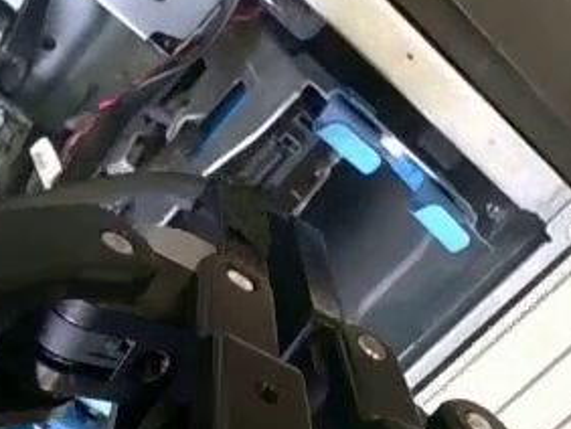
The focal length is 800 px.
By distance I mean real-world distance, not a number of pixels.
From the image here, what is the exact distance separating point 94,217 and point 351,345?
4.4 centimetres

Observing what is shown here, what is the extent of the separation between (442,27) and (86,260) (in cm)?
9.4

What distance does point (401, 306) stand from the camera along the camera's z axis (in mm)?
227

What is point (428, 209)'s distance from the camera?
0.625 ft

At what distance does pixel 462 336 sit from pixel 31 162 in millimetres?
166

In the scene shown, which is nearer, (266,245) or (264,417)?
(264,417)

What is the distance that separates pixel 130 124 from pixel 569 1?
0.400 feet

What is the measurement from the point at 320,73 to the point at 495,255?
6.5 centimetres

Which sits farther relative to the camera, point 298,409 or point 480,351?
point 480,351

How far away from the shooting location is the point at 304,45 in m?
0.196

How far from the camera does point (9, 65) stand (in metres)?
0.296

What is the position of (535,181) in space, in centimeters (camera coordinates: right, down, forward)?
(5.6, -0.7, 18.5)

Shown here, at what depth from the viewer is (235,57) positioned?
8.93 inches

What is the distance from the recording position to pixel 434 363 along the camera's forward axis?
0.662 ft

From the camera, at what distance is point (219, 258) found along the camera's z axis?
12.4cm

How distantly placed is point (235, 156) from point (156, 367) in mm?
88

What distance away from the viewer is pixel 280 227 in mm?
154

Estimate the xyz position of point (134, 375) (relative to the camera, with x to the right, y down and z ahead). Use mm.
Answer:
(-21, 22, 107)

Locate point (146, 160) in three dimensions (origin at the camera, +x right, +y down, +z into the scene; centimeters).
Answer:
(-4.0, -1.5, 23.1)

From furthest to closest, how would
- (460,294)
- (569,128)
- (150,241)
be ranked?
(460,294), (569,128), (150,241)

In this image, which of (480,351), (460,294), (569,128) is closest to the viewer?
(569,128)

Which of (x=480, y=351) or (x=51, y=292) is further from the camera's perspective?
(x=480, y=351)

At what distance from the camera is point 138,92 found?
0.231 m
